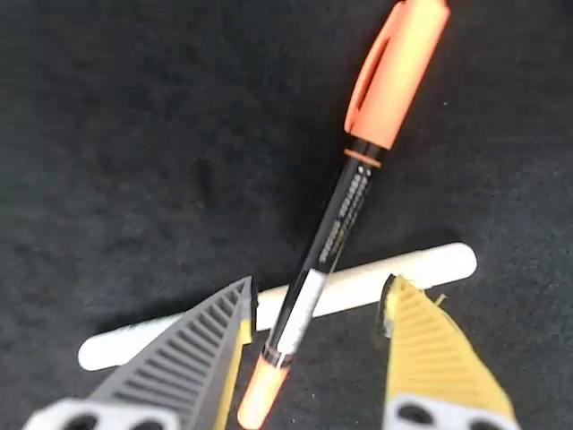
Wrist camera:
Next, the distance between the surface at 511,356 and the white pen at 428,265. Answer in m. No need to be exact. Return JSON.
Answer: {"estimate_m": 0.06}
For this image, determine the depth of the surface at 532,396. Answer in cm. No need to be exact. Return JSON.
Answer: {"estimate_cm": 16}
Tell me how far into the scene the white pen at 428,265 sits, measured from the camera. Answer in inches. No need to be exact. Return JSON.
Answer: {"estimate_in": 5}
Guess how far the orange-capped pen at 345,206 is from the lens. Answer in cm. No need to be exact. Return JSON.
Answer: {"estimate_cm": 12}
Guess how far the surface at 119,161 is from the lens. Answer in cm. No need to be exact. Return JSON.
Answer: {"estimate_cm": 14}
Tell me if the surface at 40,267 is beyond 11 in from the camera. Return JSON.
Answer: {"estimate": false}
